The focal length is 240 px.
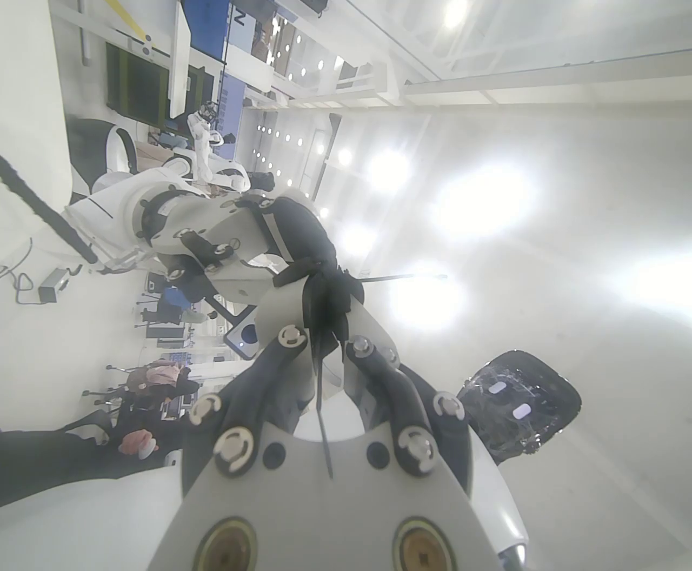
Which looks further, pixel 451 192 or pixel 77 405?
pixel 451 192

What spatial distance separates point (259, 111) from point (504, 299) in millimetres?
7216

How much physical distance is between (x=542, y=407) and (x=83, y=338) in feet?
10.833

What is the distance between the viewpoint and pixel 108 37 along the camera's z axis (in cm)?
139.8

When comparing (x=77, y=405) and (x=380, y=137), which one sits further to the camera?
(x=380, y=137)

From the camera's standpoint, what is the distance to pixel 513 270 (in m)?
3.277

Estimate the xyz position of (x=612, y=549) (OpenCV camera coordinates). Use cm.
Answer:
(278.1, 264.6, 239.2)

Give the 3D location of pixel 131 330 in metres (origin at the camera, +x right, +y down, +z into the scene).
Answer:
(-3.037, 0.708, 3.629)

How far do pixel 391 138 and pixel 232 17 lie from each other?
3.504 m

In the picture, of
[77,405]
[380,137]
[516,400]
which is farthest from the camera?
[380,137]

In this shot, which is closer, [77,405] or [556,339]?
[77,405]

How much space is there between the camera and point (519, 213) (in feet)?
10.869

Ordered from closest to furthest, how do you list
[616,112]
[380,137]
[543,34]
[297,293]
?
[297,293]
[616,112]
[543,34]
[380,137]

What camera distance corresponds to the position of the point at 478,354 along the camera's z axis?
136.64 inches

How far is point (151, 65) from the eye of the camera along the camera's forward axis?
2046 mm

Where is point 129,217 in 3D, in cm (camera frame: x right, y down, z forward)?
(-16.7, -5.4, 19.8)

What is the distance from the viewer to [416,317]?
423.2cm

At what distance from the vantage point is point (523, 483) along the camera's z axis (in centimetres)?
294.4

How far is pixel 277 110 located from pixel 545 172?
20.859ft

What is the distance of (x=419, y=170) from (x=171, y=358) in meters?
5.684

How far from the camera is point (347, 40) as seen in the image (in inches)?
169.46

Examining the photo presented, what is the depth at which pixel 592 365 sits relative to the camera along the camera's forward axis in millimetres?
2646

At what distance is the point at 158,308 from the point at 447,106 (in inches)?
238.64
